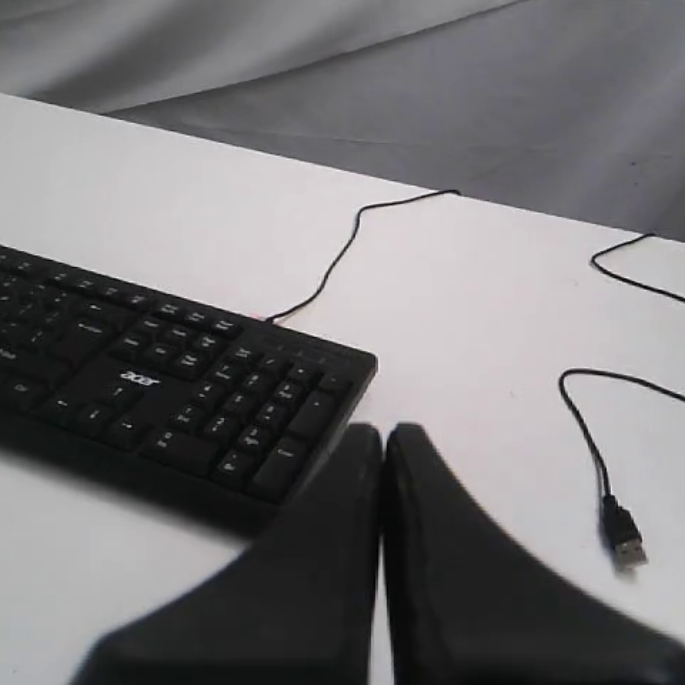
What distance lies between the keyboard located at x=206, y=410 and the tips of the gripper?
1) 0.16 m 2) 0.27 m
2
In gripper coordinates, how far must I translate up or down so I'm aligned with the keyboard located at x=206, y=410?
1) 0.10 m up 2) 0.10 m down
2
